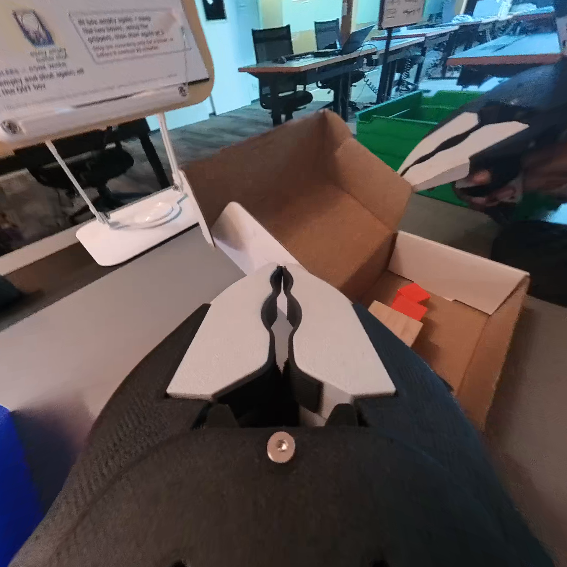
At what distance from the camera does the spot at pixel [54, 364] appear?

about 23.0 cm

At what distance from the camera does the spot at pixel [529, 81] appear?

about 19.0 cm

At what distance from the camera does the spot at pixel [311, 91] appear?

about 444.0 cm

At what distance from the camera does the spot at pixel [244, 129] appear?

about 363.7 cm

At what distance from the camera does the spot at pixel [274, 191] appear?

about 20.3 cm

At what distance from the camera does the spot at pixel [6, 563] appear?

about 10.8 cm

